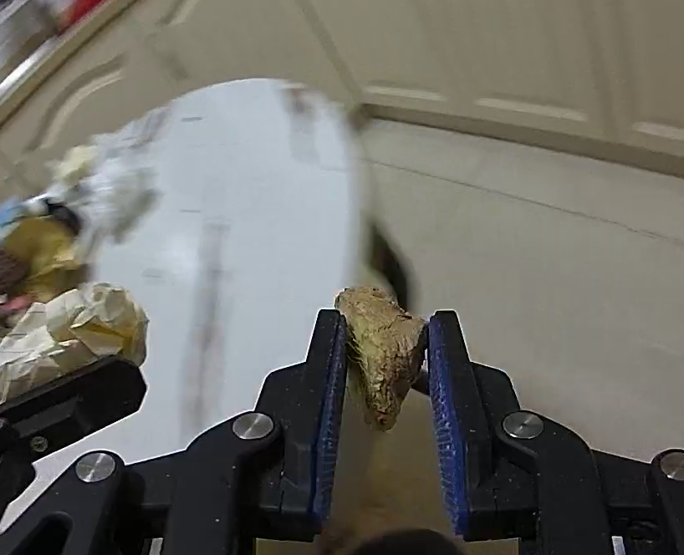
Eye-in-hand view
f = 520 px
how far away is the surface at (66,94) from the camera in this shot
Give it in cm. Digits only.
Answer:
97.3
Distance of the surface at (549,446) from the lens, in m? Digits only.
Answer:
0.074
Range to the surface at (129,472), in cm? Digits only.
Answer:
7.5
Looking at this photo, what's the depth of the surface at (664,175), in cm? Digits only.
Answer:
94.3
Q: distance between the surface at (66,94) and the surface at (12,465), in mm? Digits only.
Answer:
1111
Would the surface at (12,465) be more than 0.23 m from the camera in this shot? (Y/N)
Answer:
N
